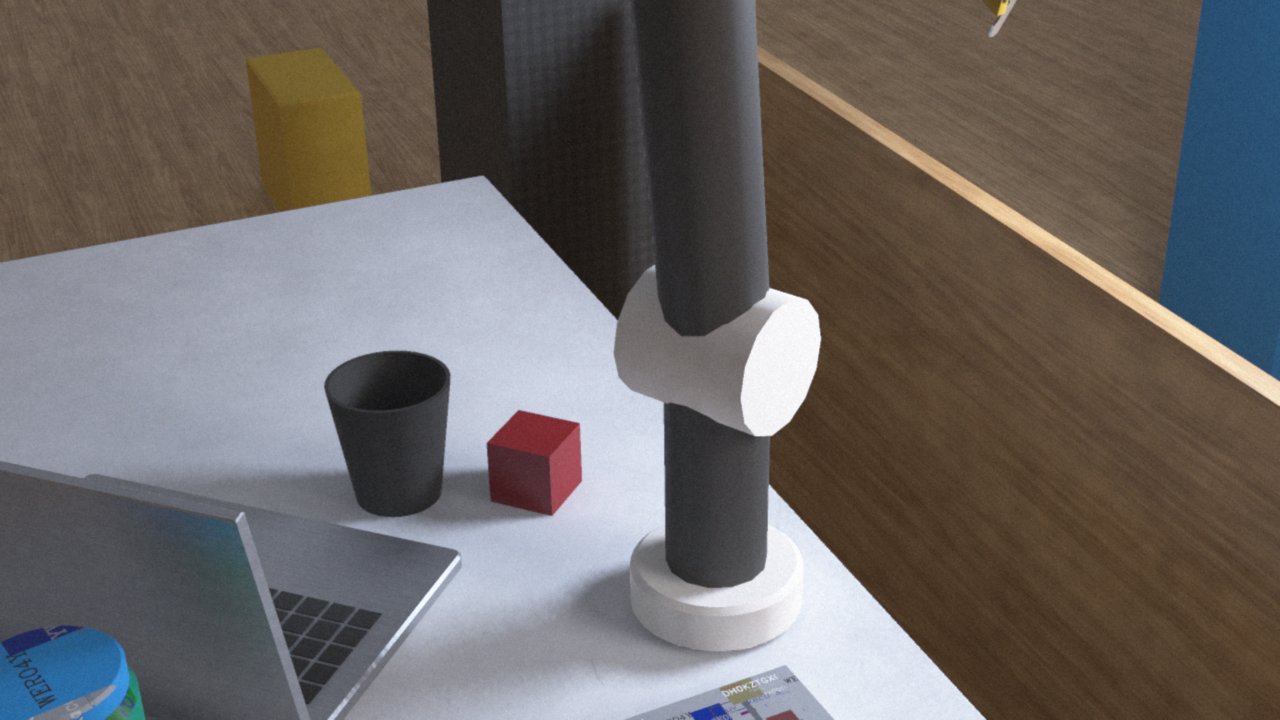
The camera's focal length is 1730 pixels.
the laptop at x=213, y=593 depth estimate: 93 centimetres
nearer item, the block at x=534, y=462 vs the spot at pixel x=223, y=83: The block at x=534, y=462
the block at x=534, y=462 to the cup at x=395, y=439 dist: 10 centimetres
